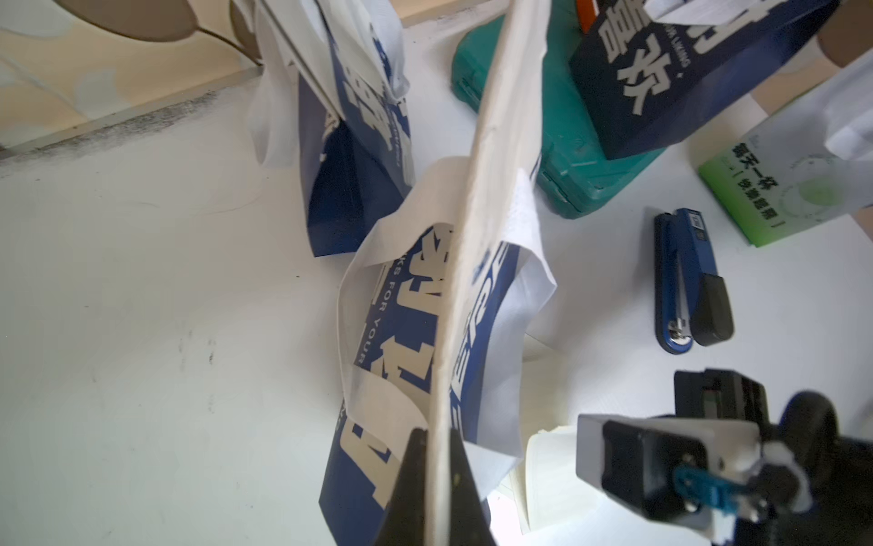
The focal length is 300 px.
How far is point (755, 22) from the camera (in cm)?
20.3
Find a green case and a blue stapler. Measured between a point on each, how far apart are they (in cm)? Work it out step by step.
Green case: at (580, 179), depth ≈ 32.0 cm
Blue stapler: at (692, 305), depth ≈ 30.8 cm
Gap across the image ≈ 16.4 cm
Depth gap = 32.0 − 30.8 = 1.2 cm
Distance = √(gap across the image² + depth gap²) = √(16.4² + 1.2²) = 16.4 cm
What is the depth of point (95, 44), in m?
0.297
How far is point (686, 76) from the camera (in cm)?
23.5
